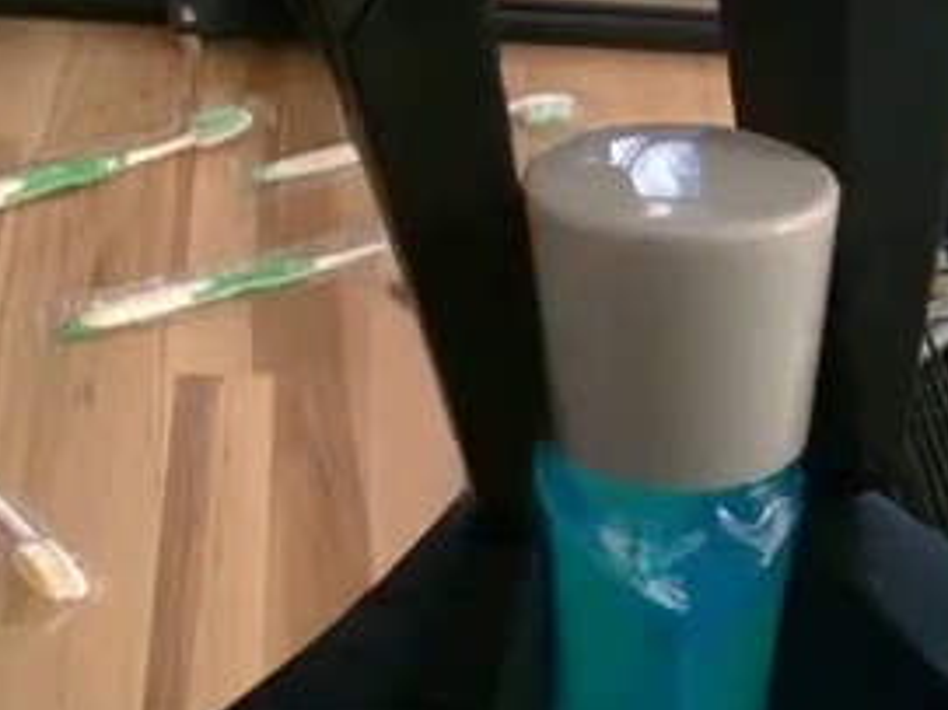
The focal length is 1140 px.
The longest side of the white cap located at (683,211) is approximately 27 mm.
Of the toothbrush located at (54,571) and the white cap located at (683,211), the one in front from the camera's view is the white cap.
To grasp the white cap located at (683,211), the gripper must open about 19 mm.
